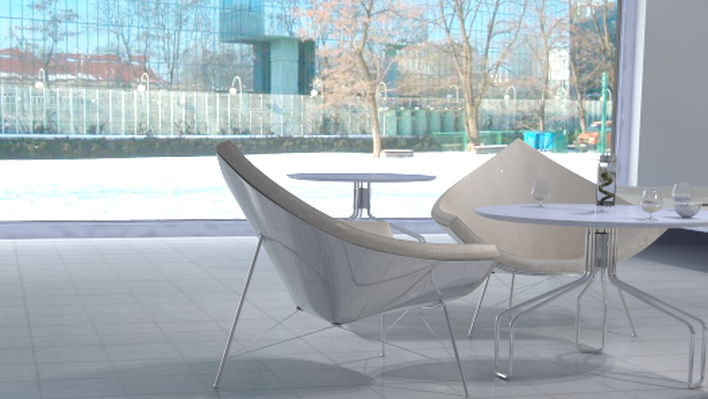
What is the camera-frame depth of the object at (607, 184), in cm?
394.6
